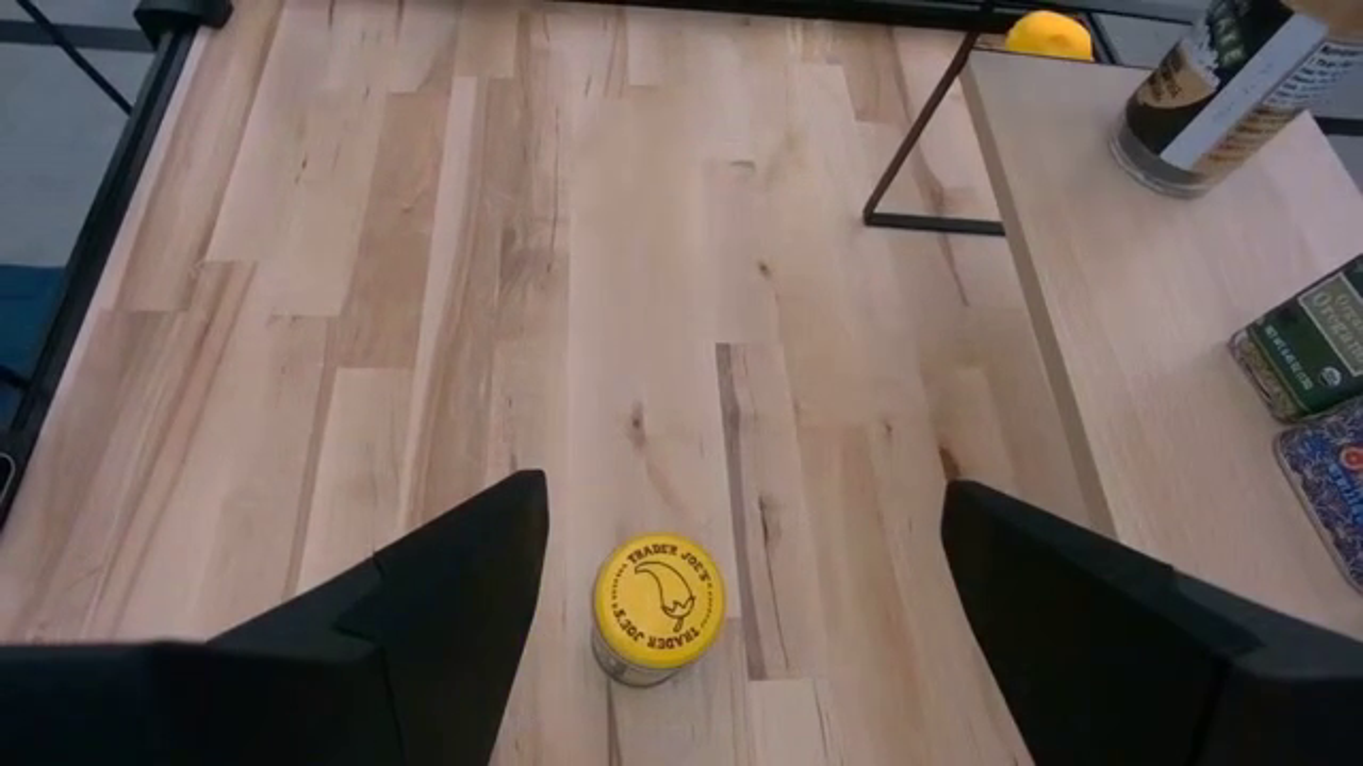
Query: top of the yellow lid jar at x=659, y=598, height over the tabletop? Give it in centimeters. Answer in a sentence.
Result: It reaches 11.1 centimeters.
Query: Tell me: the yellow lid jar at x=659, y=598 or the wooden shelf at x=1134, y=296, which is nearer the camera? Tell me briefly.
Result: Looks like the yellow lid jar.
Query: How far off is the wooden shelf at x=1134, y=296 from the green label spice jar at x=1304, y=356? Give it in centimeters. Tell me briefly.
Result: 6.2 centimeters
